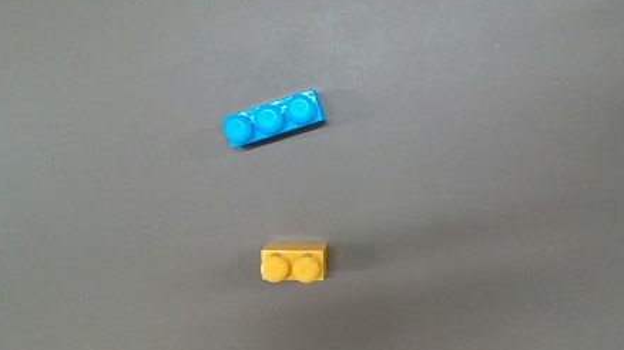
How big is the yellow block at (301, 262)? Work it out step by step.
True size ≈ 6.3 cm
Endpoints: (261, 262), (325, 262)
Size in the image = 325 - 261 = 64 px
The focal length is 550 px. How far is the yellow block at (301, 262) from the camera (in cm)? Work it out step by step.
Depth = focal length × true size / size in the image = 550 × 6.3 / 64 = 54.1 cm
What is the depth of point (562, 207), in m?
0.576
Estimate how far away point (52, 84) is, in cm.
57.0
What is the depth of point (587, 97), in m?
0.560
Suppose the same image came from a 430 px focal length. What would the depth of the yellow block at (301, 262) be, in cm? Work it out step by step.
Depth = focal length × true size / size in the image = 430 × 6.3 / 64 = 42.3 cm
